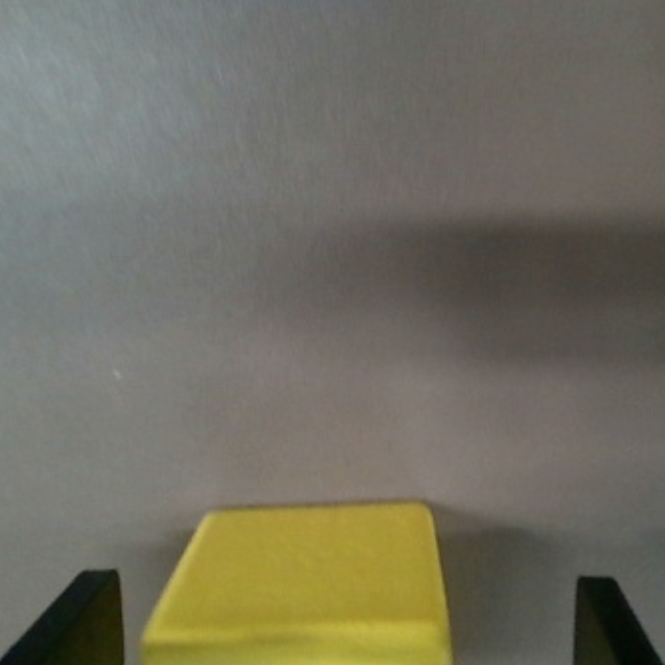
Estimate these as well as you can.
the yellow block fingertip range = 4.4 centimeters.
